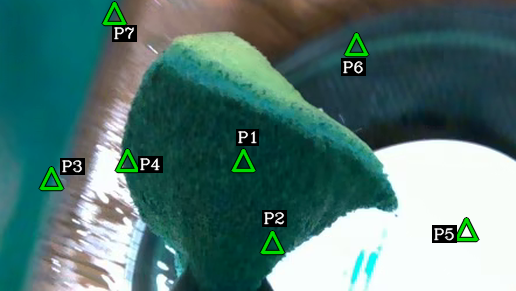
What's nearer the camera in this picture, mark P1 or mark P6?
mark P1
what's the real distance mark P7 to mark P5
9.9 in
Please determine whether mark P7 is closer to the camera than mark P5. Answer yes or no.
yes
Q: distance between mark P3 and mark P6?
7.4 in
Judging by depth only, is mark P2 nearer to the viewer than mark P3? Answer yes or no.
yes
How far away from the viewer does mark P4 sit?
3.4 in
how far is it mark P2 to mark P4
1.5 in
